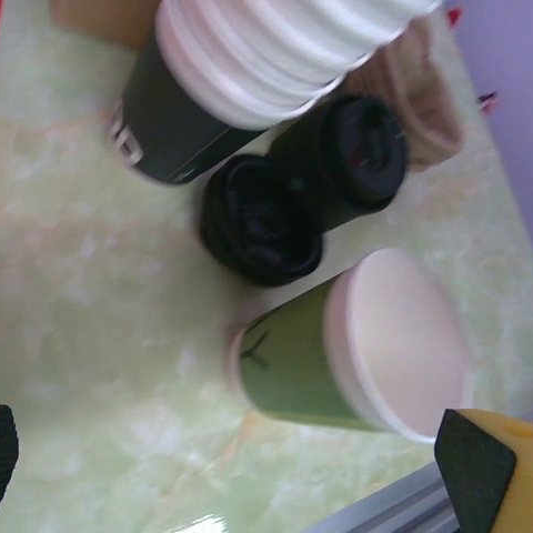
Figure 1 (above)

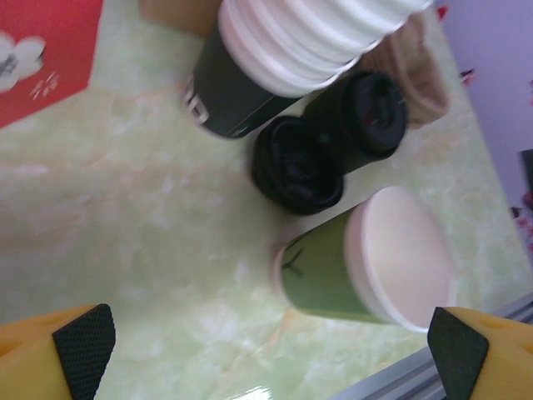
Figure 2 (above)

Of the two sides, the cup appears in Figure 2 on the right.
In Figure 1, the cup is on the right.
